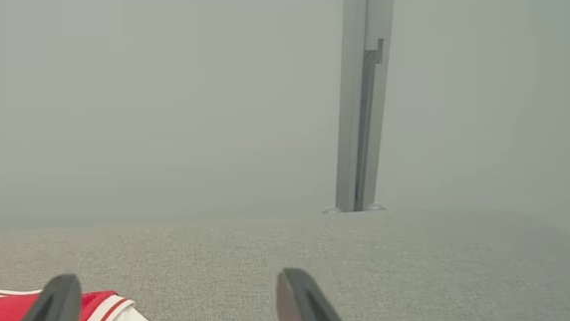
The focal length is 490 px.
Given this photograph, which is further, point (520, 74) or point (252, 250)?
point (520, 74)

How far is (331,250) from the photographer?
1.482 feet

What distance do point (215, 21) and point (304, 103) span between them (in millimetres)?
181

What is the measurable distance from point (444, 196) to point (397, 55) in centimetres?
24.5

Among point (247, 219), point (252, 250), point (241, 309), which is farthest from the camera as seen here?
point (247, 219)

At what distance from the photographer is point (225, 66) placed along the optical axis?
2.534ft

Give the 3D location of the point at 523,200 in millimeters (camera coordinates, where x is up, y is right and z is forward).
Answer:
(-72, 380, 899)

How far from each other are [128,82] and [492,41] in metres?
0.531

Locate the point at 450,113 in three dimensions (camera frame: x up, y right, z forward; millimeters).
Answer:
(66, 243, 838)

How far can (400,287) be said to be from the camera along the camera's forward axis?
0.394 m

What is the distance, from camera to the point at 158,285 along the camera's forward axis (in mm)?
380

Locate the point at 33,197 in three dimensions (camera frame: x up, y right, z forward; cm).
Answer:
(-5.9, -43.7, 79.6)

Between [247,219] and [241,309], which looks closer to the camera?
[241,309]

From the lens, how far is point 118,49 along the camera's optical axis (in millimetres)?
744

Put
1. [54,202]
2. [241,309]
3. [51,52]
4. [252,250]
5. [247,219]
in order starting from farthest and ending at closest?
[54,202], [51,52], [247,219], [252,250], [241,309]

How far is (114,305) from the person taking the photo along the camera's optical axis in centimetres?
32.1

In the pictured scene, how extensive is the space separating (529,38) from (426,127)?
17.5 centimetres

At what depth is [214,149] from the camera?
809 mm

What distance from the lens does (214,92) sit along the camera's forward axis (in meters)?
0.781

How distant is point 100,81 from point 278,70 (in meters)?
0.274

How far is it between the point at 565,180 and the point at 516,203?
0.257 ft

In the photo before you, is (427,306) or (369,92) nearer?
(427,306)

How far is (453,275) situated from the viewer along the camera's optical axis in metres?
0.419
